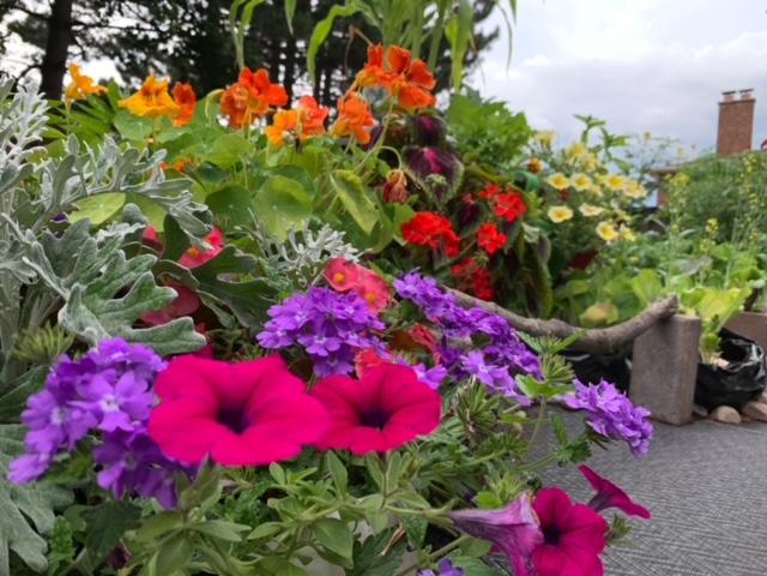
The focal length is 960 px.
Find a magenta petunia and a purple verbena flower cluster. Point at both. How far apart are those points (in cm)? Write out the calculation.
Magenta petunia: pixel (233, 412), depth ≈ 37.9 cm
Purple verbena flower cluster: pixel (107, 413), depth ≈ 36.7 cm
Difference across the image ≈ 4.6 cm
Depth difference = 37.9 - 36.7 = 1.2 cm
Distance = sqrt(difference across the image^2 + depth difference^2) = sqrt(4.6^2 + 1.2^2) = 4.8 cm
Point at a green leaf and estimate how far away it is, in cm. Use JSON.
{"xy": [106, 289], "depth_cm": 45.4}
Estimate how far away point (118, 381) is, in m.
0.377
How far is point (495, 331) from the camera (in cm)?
56.6
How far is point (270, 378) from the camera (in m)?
0.383
